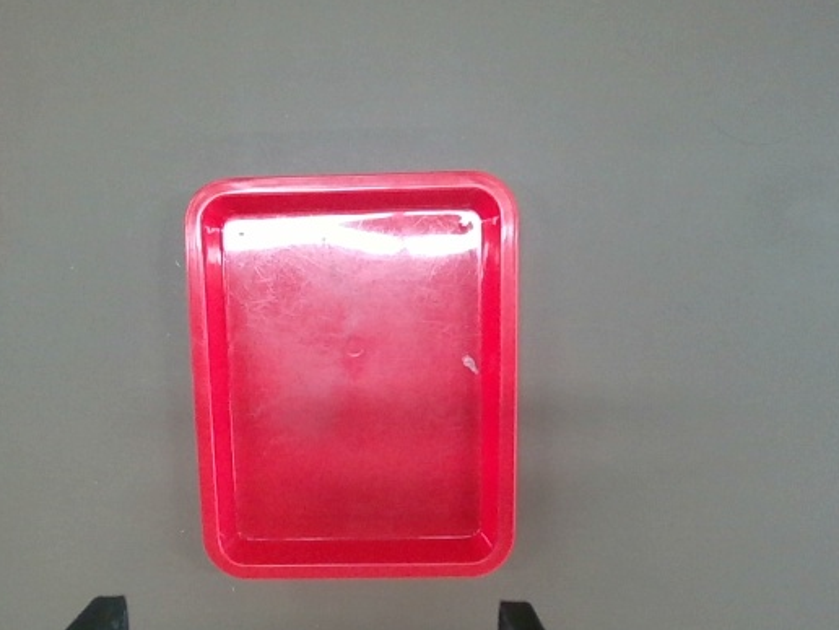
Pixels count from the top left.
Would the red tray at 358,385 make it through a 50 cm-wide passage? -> Yes.
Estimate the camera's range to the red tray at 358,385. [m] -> 0.544
